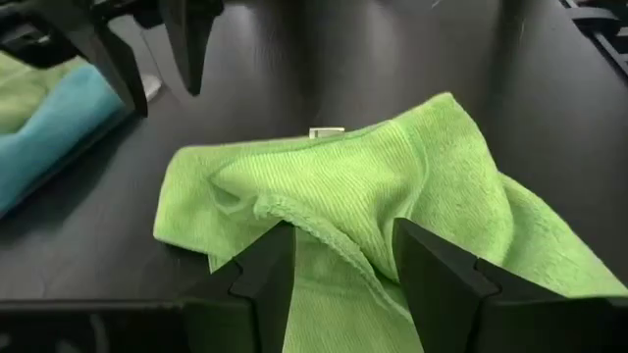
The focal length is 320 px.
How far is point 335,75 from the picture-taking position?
34.1cm

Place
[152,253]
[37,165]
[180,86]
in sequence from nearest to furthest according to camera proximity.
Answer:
[152,253] < [37,165] < [180,86]

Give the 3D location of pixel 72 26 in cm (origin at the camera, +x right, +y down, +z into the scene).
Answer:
(-14.7, -9.2, 18.9)

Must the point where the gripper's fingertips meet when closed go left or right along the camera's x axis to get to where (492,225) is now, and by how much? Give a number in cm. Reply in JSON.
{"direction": "right", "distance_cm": 8.2}

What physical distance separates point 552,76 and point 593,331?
326 mm

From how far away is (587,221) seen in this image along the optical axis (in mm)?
187

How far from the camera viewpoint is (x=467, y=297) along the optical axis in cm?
6.3

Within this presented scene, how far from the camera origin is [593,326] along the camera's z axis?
0.038 metres

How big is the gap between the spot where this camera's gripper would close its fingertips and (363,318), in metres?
0.079

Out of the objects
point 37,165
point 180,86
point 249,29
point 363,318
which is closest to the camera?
point 363,318

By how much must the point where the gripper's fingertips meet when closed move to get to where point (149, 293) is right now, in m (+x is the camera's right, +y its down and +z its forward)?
(-0.114, 0.052, 0.087)

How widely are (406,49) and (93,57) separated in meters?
0.300

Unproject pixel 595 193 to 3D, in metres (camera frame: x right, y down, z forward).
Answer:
(0.177, 0.009, 0.199)

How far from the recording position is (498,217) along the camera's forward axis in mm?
167

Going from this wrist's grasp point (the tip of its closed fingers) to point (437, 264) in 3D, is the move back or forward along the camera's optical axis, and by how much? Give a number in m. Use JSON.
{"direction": "back", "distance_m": 0.035}

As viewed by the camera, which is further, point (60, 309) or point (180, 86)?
point (180, 86)

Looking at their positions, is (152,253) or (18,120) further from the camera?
(18,120)

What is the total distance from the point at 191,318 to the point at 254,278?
0.097 feet

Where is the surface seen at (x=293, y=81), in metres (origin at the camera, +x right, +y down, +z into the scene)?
(-0.024, -0.106, 0.343)

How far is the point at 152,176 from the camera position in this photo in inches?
10.68

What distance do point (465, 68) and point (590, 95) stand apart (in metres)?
0.104

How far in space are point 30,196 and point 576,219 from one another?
0.418 meters

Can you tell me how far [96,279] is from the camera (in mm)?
209

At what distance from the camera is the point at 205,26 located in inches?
8.59

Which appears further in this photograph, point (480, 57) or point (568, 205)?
point (480, 57)

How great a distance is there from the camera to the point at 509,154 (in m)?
0.232

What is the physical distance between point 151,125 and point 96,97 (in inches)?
2.15
